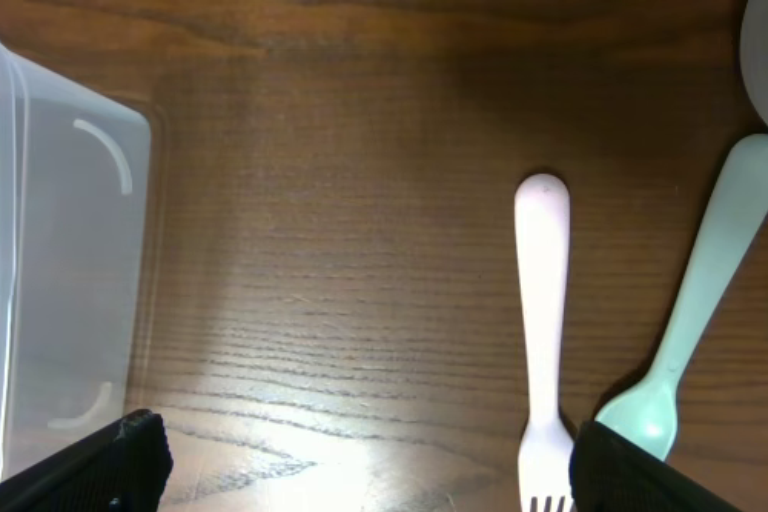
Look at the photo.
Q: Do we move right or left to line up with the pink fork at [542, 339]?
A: Right
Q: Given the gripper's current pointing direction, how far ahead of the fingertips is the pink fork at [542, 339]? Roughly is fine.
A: About 11 cm
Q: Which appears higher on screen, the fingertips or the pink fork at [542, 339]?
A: The pink fork at [542, 339]
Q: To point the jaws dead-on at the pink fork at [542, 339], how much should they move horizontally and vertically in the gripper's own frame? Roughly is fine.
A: Right by 8 cm, then down by 4 cm
